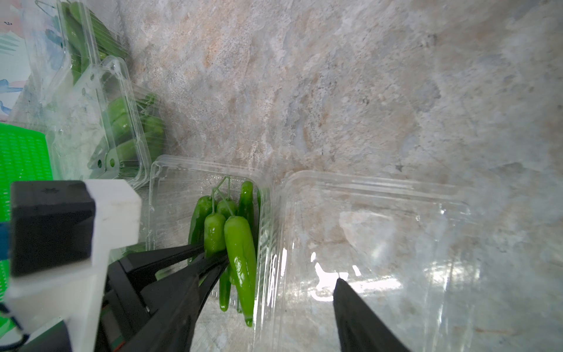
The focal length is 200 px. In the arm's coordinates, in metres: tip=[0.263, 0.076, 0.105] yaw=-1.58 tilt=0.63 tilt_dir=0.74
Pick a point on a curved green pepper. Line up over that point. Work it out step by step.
Curved green pepper: at (239, 243)
Where the gripper would land: (316, 234)
Offset right in the image ≈ -0.059 m
Offset up in the image ≈ -0.007 m
Image right, in the arm's axes = (cos(yaw), sin(yaw)) = (cos(-1.58), sin(-1.58)) = (-0.009, -1.000)
Image up, in the arm's axes = (-sin(yaw), cos(yaw)) = (1.000, -0.009)
Move = offset right · image right + offset up · image up = -0.059 · (-0.009, -1.000) + (-0.007) · (1.000, -0.009) = (-0.006, 0.059) m
Goal = tip + move = (0.263, 0.076) + (-0.006, 0.059) = (0.257, 0.135) m
Length of the move = √((-0.006)² + 0.059²) = 0.059 m
Lined up before the move (within 0.02 m)? 0.059 ≥ 0.02, so no
